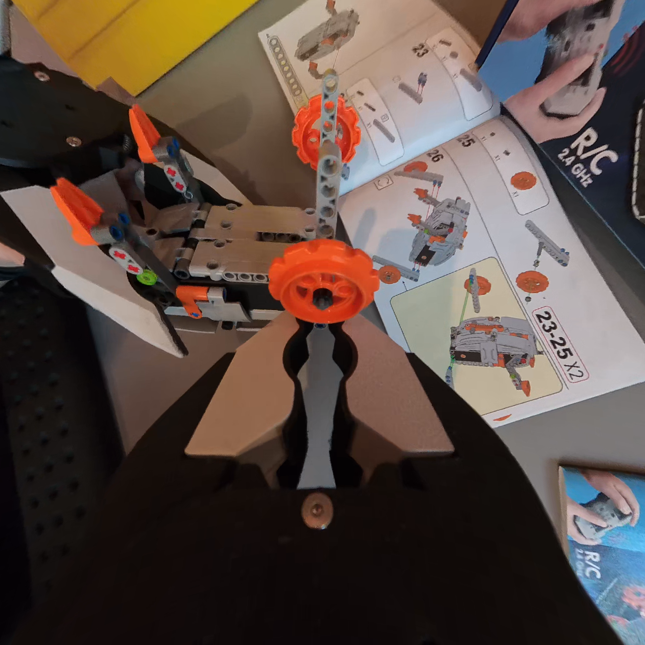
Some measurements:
Give the 3D distance separating the spot at (140, 129) and the grey-and-orange plastic brick model at (237, 244).
1: 101 mm
2: 49 mm
3: 71 mm
-> 3
How distant is the spot at (368, 132) from the spot at (314, 1)?
1: 151 mm
2: 426 mm
3: 213 mm
4: 301 mm
-> 1
How much more distant from the viewpoint is the spot at (368, 132) than the grey-and-orange plastic brick model at (237, 244)?
1: 42 mm
2: 25 mm
-> 1
The spot at (351, 180) — depth?
1: 62 mm
2: 200 mm
3: 111 mm
4: 34 mm
-> 2
Camera distance of the spot at (140, 129)?
1: 135 mm
2: 90 mm
-> 1
Say which is more distant from the camera: the spot at (314, 1) or the spot at (394, 189).
1: the spot at (314, 1)
2: the spot at (394, 189)
-> 1
Please report the distance between the lens and the spot at (128, 580).
1: 42 mm
2: 13 mm
3: 23 mm
-> 1
For this image, determine the depth of the spot at (65, 558).
1: 209 mm
2: 116 mm
3: 377 mm
-> 1
